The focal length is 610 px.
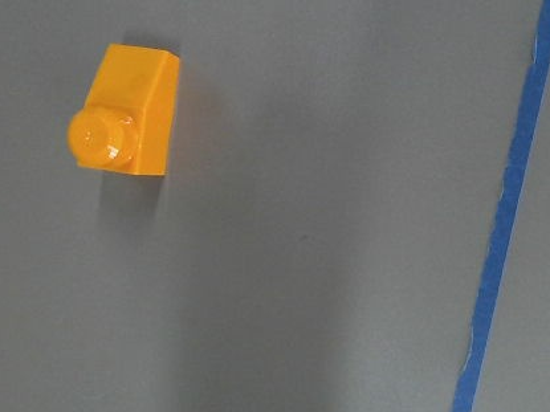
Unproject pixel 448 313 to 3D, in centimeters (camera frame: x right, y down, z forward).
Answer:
(8.9, 5.5, 30.9)

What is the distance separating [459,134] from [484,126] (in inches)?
0.51

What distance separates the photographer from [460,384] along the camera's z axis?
31.0 cm

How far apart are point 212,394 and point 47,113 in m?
0.177

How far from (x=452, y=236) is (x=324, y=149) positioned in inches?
3.12

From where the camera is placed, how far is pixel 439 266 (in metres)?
0.309

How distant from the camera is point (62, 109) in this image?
33.9cm

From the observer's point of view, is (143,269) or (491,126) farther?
(143,269)

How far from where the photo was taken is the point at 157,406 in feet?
1.110

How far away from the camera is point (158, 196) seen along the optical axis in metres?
0.332

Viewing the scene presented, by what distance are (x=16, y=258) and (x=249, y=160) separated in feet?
0.467

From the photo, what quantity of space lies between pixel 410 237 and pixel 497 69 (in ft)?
0.309

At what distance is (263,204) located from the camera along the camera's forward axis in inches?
12.70

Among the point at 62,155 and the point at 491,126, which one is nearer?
the point at 491,126

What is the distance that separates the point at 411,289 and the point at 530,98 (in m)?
0.112

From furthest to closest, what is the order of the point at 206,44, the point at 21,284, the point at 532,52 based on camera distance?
the point at 21,284, the point at 206,44, the point at 532,52

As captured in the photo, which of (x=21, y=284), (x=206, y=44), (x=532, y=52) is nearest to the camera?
(x=532, y=52)

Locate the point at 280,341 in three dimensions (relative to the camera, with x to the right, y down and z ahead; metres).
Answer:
(0.003, 0.072, 0.325)

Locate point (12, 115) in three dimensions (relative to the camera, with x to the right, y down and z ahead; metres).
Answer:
(-0.143, -0.049, 0.343)

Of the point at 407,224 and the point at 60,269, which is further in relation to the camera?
the point at 60,269

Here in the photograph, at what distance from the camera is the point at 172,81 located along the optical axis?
321mm

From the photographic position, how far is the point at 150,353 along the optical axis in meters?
0.337

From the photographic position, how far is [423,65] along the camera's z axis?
305mm
